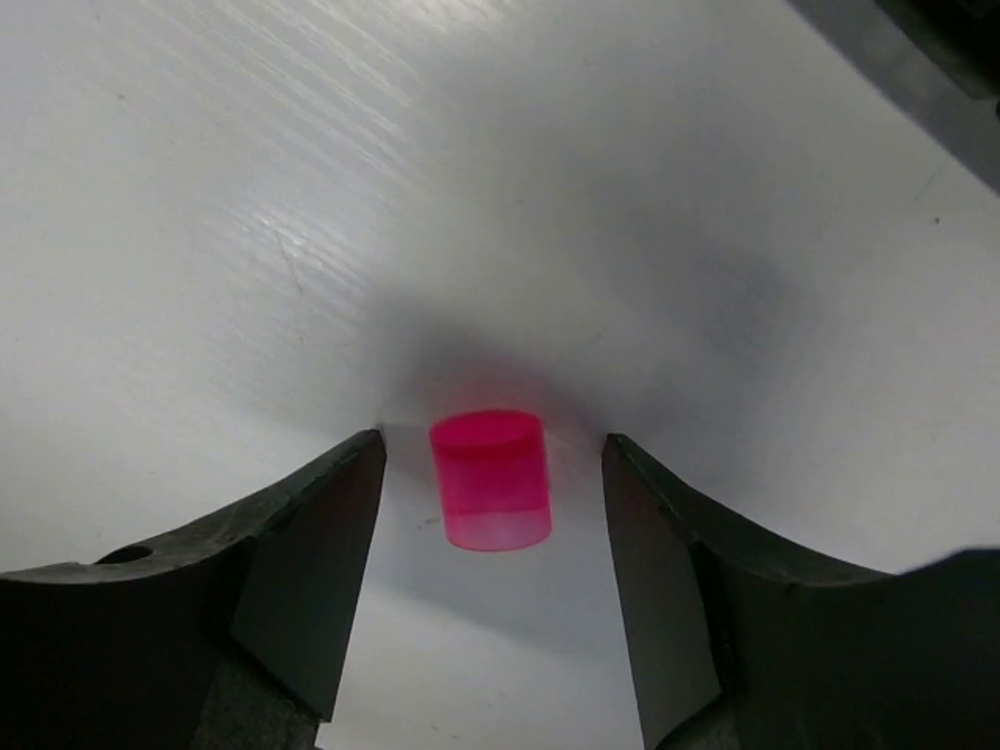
Operator: How far is the fingertip position from the pink cap?
Robot: 1.0 centimeters
